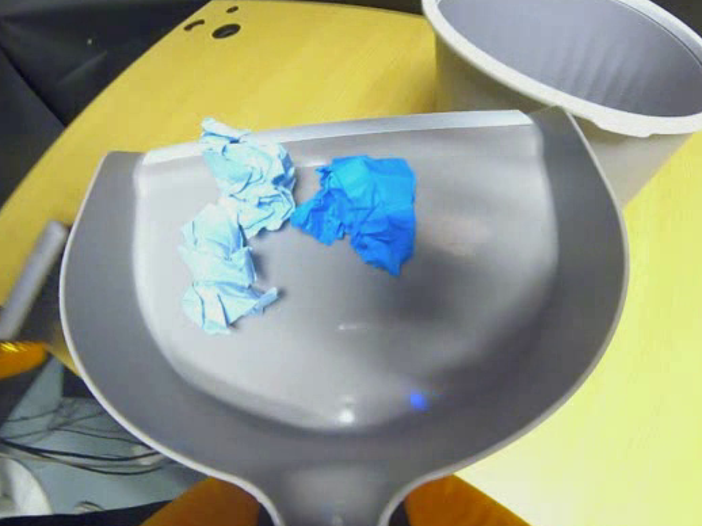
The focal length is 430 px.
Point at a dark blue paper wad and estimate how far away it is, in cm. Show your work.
Pixel: (362, 206)
Edges: (318, 179), (415, 226)
Span in pixels = √((415 - 318)² + (226 - 179)²) = 108 px
True span ≈ 4.3 cm
Depth = focal length · true span / span in pixels = 430 · 4.3 / 108 = 17.1 cm
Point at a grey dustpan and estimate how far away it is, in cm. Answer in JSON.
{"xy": [405, 349], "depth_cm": 14.6}
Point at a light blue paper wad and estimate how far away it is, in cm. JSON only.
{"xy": [226, 232], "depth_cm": 16.6}
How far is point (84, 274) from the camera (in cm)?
14.7
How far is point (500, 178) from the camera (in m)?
0.159
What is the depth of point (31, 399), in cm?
114.4
